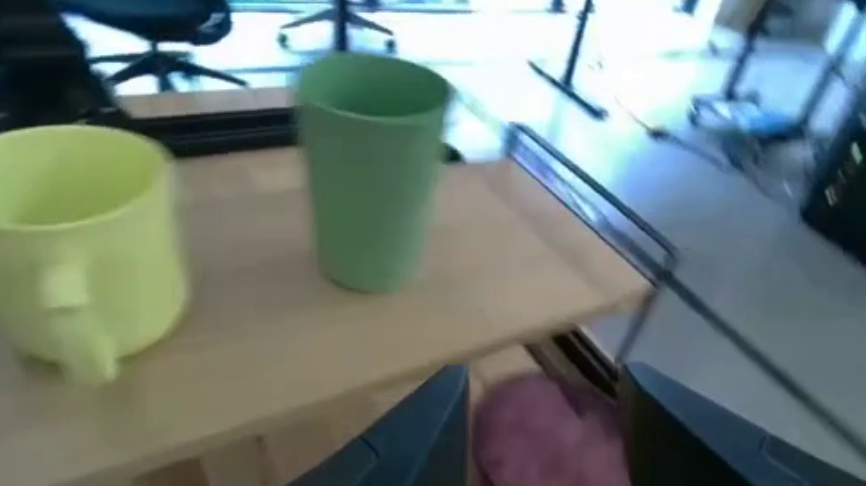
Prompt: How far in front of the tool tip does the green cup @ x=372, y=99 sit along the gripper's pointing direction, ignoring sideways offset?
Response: around 25.8 cm

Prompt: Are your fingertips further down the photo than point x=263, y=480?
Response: no

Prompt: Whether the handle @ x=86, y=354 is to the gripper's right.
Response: no

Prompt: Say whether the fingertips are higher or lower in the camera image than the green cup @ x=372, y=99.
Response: lower

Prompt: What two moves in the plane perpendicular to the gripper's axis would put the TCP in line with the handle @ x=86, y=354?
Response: left: 18.0 cm and down: 5.2 cm

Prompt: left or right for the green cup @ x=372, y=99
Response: left

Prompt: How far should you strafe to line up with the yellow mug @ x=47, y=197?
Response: left: 23.2 cm

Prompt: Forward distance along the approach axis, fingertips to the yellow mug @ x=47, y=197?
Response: around 18.2 cm

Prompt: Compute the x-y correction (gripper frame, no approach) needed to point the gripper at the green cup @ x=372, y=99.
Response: left: 8.5 cm and up: 4.1 cm

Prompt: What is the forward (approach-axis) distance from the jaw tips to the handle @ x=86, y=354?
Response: around 11.4 cm

